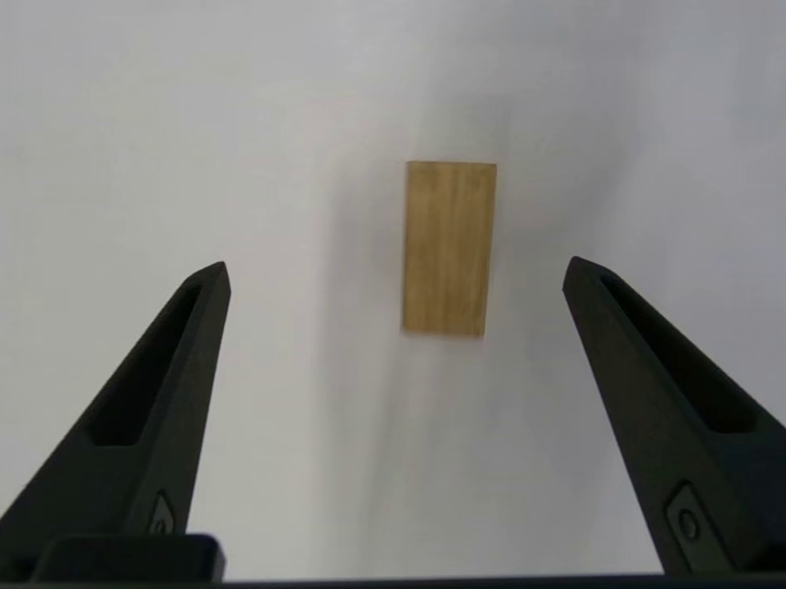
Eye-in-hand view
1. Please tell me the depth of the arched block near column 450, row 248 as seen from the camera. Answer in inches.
6.9
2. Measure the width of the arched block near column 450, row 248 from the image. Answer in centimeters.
2.8
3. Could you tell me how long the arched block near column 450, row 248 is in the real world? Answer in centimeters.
5.8
